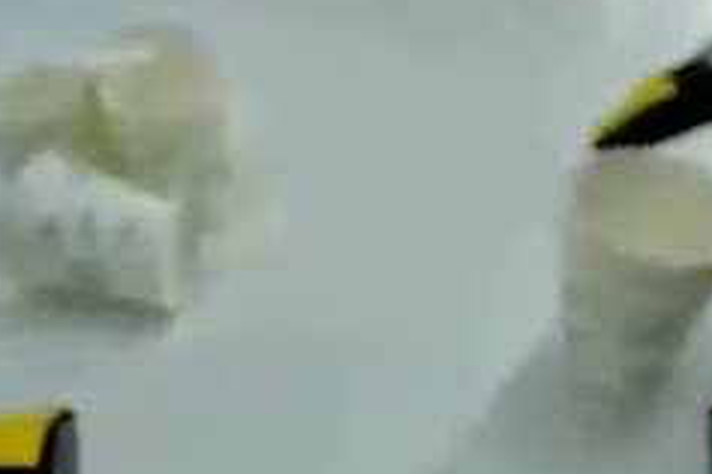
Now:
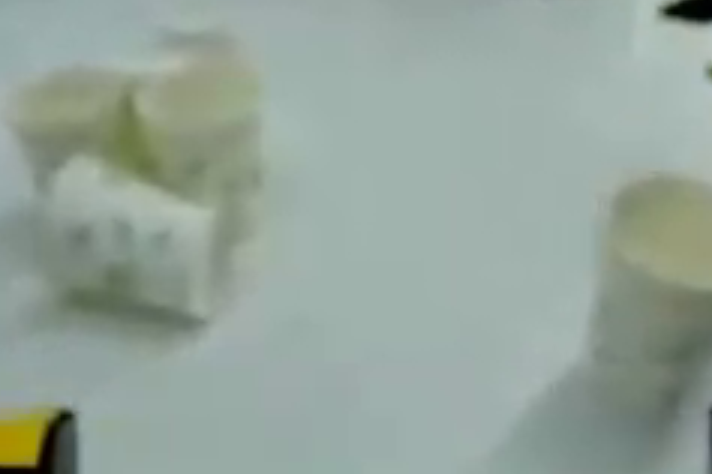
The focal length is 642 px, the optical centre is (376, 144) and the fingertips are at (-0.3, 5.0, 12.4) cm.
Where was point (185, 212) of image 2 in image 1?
[150, 205]
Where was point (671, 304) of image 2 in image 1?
[644, 283]
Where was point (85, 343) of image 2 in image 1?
[61, 339]
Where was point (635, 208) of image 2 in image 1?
[606, 188]
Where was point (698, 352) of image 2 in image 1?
[672, 331]
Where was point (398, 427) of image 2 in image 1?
[370, 416]
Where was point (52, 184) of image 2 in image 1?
[19, 181]
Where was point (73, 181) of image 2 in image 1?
[39, 177]
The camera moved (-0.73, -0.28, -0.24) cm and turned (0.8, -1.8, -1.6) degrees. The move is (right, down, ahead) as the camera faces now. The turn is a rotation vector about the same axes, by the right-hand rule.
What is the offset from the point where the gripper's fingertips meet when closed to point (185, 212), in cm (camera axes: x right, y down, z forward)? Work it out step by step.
Same point in image 1: (150, 205)
Lens distortion: too large to triangulate
Depth by eye ≈ 29.6 cm
Right of the camera ≈ -9.1 cm
Down from the camera ≈ 3.2 cm
From the fingertips = (right, down, depth) − fingertips = (-9.1, 3.2, 29.6) − (-0.3, 5.0, 12.4) = (-8.8, -1.8, 17.2) cm
Would closing now pinch that exact spot? no
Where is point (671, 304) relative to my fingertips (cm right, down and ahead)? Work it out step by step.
Same point in image 1: (644, 283)
Lens distortion: too large to triangulate
Depth by eye ≈ 20.8 cm
Right of the camera ≈ 10.6 cm
Down from the camera ≈ 5.7 cm
From the fingertips = (right, down, depth) − fingertips = (10.6, 5.7, 20.8) − (-0.3, 5.0, 12.4) = (10.9, 0.7, 8.4) cm
Would closing now pinch that exact spot? no
